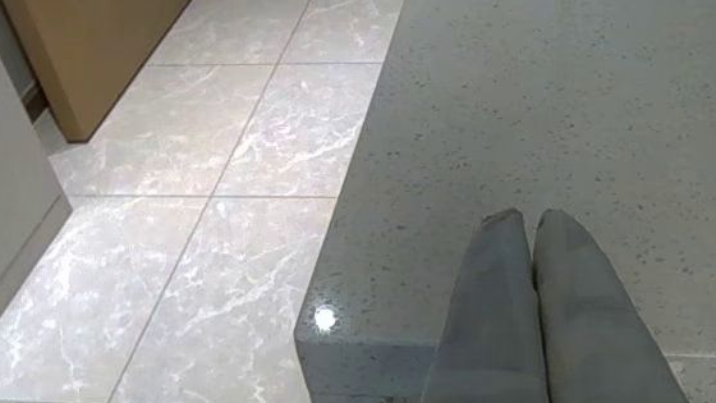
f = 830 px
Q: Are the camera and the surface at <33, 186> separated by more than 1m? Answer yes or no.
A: Yes.
